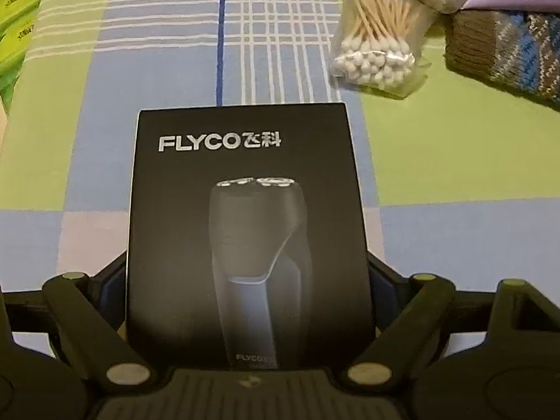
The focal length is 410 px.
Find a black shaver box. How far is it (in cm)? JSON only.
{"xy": [246, 270], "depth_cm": 11.0}
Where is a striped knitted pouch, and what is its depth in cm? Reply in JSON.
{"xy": [543, 56], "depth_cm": 19.7}
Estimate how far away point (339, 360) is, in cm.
10.2
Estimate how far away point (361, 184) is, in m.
0.18
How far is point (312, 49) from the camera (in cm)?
21.8
